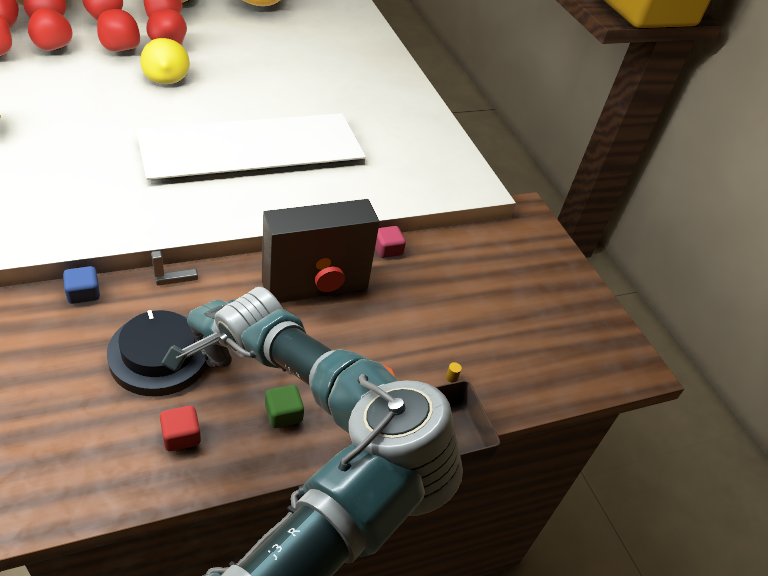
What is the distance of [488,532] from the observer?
1.532 metres

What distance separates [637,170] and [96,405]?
203.0 cm

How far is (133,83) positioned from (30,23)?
0.798 feet

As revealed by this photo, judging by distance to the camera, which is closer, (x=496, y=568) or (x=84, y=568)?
(x=84, y=568)

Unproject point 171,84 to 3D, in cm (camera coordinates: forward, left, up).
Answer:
(156.2, 46.9, 45.0)

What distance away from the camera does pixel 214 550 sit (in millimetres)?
1143

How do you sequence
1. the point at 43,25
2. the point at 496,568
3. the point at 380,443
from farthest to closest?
1. the point at 496,568
2. the point at 43,25
3. the point at 380,443

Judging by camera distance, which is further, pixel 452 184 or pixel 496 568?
pixel 496 568

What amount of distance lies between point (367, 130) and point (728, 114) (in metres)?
1.184

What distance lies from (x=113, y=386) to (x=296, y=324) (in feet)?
1.244

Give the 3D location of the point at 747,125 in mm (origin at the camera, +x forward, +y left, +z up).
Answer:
(2018, -1037, 464)

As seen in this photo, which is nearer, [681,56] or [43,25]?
[43,25]

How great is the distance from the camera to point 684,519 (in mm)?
1943

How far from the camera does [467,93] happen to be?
337.7 cm

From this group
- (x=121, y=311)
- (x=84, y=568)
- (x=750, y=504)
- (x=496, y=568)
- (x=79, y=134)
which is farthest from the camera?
(x=750, y=504)

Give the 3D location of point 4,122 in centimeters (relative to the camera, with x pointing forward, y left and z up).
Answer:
(138.8, 74.5, 32.5)

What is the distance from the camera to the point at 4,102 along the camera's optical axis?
4.699ft

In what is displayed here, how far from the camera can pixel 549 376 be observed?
118.5 centimetres

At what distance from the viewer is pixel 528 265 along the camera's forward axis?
1371 millimetres

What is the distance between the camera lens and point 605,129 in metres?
2.261

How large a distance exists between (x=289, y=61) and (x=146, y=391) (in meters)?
0.968

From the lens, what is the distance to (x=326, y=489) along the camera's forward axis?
23.32 inches

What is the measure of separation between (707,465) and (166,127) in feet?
5.751
